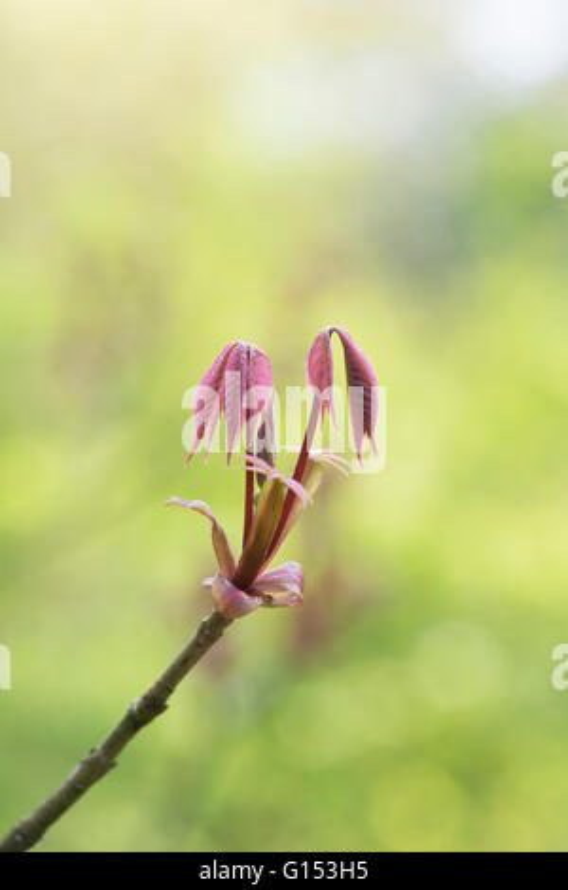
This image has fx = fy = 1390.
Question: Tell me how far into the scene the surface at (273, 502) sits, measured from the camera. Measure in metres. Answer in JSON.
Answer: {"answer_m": 0.364}

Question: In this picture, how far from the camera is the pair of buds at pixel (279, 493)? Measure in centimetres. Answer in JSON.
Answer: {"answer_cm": 36.5}

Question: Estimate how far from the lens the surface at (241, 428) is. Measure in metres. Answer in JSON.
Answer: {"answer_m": 0.367}

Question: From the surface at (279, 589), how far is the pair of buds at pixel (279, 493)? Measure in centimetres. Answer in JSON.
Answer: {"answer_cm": 2.5}

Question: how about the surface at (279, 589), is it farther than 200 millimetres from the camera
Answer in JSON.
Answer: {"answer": true}

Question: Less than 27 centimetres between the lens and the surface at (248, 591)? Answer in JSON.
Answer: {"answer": false}

